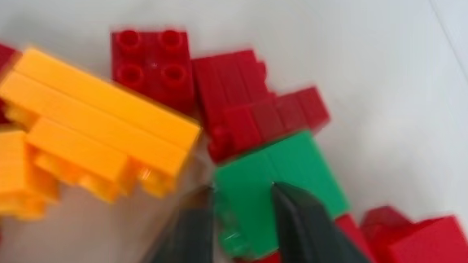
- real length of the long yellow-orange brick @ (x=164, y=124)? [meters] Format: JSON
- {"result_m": 0.058}
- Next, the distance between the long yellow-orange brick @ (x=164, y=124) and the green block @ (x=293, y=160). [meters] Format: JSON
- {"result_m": 0.044}
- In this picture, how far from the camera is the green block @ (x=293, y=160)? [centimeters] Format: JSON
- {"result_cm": 10.8}
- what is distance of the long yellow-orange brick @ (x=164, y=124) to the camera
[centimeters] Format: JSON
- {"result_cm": 9.7}
